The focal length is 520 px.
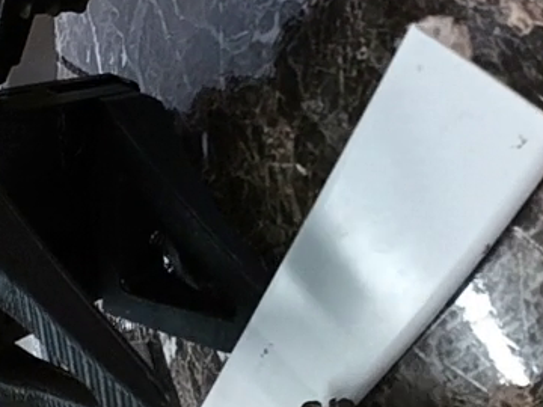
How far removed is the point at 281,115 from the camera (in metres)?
0.117

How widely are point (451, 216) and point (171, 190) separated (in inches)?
2.68

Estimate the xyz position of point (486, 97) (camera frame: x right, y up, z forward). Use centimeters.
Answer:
(3.1, 1.5, 6.9)

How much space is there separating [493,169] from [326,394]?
2.19 inches

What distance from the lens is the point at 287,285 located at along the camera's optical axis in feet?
0.338

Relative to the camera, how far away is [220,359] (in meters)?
0.142

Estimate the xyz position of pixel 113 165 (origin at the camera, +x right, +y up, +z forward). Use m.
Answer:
(-0.042, 0.010, 0.133)

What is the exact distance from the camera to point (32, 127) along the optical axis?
12.0cm

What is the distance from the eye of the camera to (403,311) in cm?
8.3

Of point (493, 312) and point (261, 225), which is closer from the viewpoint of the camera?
point (493, 312)

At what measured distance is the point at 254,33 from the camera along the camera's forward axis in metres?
0.127

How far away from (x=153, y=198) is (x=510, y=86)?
0.087 m

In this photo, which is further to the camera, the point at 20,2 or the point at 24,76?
the point at 24,76

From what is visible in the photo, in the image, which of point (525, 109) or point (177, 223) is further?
point (177, 223)

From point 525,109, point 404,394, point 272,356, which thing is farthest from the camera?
point 272,356

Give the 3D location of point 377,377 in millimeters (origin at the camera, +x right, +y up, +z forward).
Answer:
(19, -32, 90)

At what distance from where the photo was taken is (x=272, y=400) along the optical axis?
10.9cm

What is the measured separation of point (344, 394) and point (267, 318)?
23 mm

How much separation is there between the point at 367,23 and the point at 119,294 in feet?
0.340

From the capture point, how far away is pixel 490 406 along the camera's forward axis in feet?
0.236

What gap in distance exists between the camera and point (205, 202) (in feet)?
0.399

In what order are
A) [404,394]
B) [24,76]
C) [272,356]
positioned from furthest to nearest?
[24,76], [272,356], [404,394]

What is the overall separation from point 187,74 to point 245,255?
7.1 centimetres
